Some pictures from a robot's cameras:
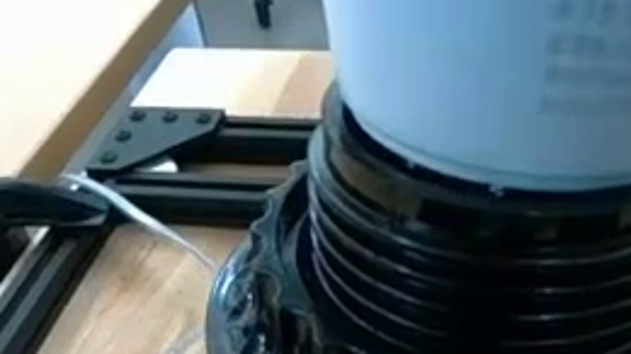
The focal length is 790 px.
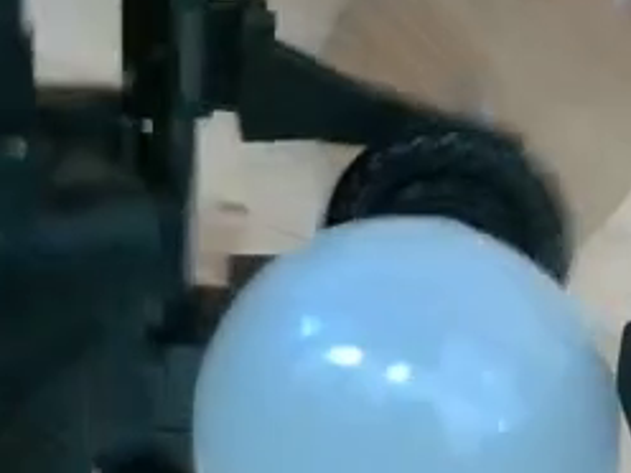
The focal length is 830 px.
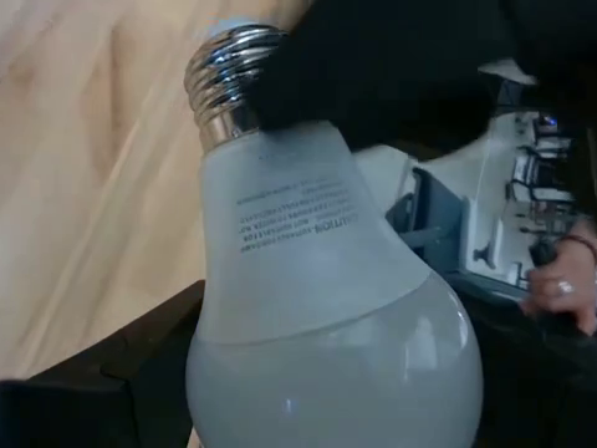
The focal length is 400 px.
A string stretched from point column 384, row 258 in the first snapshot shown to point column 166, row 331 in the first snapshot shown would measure 31.6 cm.
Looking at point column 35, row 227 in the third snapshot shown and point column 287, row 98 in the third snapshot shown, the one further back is point column 35, row 227 in the third snapshot shown.
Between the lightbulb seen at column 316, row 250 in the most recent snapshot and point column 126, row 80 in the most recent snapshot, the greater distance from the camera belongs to point column 126, row 80 in the most recent snapshot.
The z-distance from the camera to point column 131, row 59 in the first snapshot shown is 59.2 cm.
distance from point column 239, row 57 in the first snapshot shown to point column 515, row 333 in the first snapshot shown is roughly 50.8 cm
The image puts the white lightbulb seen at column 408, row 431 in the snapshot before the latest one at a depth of 9.5 cm.
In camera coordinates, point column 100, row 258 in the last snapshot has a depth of 30.2 cm.
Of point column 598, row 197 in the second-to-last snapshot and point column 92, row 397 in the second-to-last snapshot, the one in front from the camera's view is point column 92, row 397 in the second-to-last snapshot.
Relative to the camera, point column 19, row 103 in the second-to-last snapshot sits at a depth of 12.5 cm.
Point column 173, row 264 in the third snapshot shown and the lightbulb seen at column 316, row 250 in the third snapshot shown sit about 31.4 cm from each other.
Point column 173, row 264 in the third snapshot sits 35.8 cm from the camera.
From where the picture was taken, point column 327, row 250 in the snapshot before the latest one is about 10.5 cm away.
